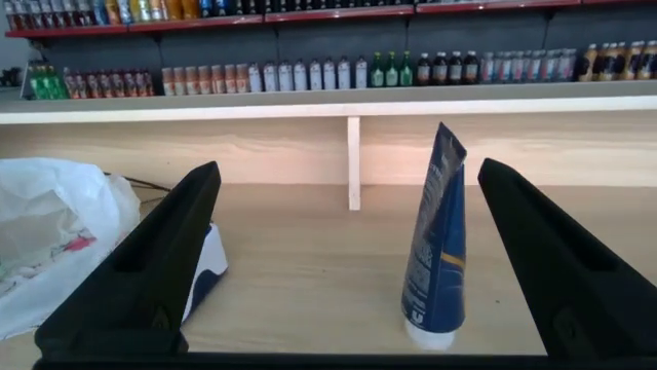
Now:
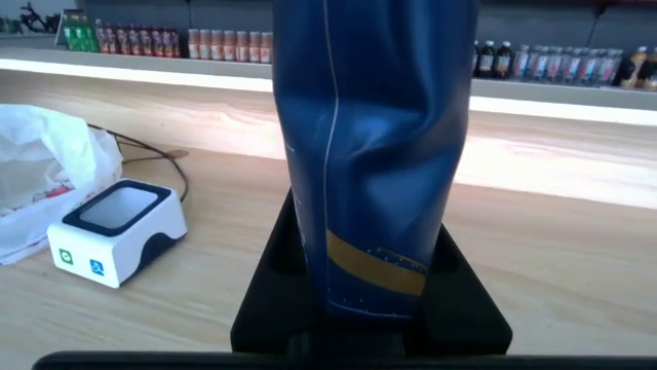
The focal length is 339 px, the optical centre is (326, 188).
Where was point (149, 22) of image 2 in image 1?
[119, 65]
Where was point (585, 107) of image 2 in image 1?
[591, 99]
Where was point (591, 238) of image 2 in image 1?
[611, 221]
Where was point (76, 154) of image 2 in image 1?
[93, 202]
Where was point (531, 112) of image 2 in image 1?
[542, 110]
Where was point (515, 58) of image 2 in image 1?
[482, 65]
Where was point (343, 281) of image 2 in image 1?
moved
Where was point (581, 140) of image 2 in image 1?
[583, 131]
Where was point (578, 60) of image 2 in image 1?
[538, 61]
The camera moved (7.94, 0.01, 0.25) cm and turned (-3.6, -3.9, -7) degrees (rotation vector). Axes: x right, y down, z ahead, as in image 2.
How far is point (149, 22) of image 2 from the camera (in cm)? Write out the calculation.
In image 1: (119, 65)
Lens distortion: small
With the camera's turn undone = (119, 65) rotated by (3.6, 3.9, 7) degrees = (162, 22)
Shift in x = 162 - 149 = 13 px
Pixels from centre = 162 - 326 = -164 px
Depth = (focal length · move right - pixels from centre · move ahead) / shift = (339 · 7.94 - (-164) · 0.25) / 13 = (2691.66 - (-41)) / 13 = 2732.66 / 13 = 210.2 cm
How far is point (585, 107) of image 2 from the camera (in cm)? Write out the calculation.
In image 1: (591, 99)
Lens distortion: small
With the camera's turn undone = (591, 99) rotated by (3.6, 3.9, 7) degrees = (646, 107)
Shift in x = 646 - 585 = 61 px
Pixels from centre = 646 - 326 = 320 px
Depth = (focal length · move right - pixels from centre · move ahead) / shift = (339 · 7.94 - 320 · 0.25) / 61 = (2691.66 - 80) / 61 = 2611.66 / 61 = 42.8 cm
